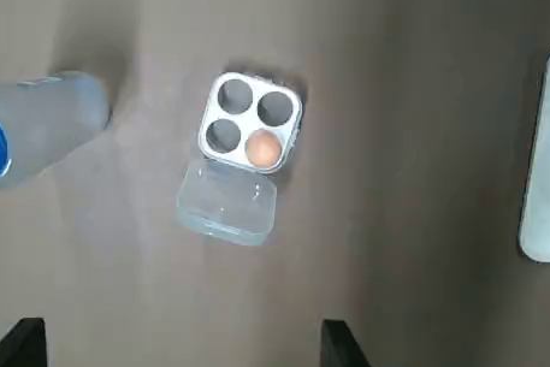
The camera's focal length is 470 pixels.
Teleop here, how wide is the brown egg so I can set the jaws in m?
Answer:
0.040 metres
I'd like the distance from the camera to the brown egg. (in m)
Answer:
0.514 metres
